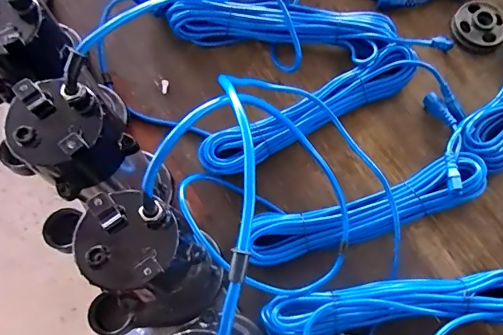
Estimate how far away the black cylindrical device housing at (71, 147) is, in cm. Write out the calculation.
Edges: (13, 85), (114, 172)
Actual size ≈ 12.5 cm
Size in pixels = √((114 - 13)² + (172 - 85)²) = 133 px
Focal length ≈ 410 px
Depth = focal length · actual size / size in pixels = 410 · 12.5 / 133 = 38.5 cm
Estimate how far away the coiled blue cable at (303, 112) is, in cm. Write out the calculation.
Edges: (202, 165), (418, 57)
Actual size ≈ 35.6 cm
Size in pixels = √((418 - 202)² + (165 - 57)²) = 241 px
Depth = focal length · actual size / size in pixels = 410 · 35.6 / 241 = 60.6 cm
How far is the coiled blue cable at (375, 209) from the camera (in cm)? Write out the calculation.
Edges: (251, 247), (487, 173)
Actual size ≈ 34.0 cm
Size in pixels = √((487 - 251)² + (247 - 173)²) = 247 px
Depth = focal length · actual size / size in pixels = 410 · 34.0 / 247 = 56.4 cm
